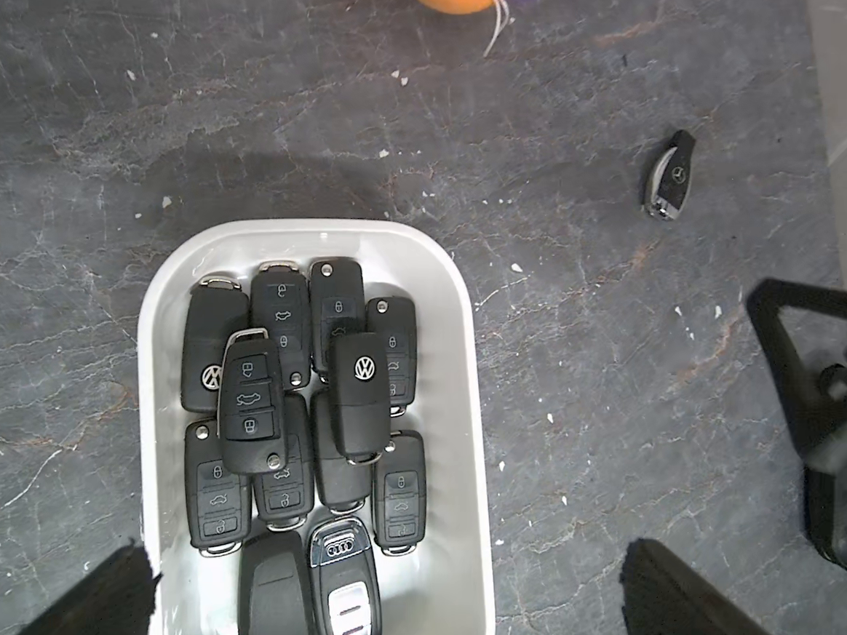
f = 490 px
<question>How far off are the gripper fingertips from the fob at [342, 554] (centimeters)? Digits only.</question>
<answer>20.7</answer>
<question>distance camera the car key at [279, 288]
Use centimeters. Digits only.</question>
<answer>27.8</answer>
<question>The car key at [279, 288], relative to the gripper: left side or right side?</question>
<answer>left</answer>
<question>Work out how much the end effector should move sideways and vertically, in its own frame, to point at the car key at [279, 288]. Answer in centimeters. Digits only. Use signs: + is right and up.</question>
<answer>-6.1, -3.1</answer>
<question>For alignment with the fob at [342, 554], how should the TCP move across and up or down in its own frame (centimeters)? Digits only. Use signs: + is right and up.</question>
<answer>-2.6, -16.1</answer>
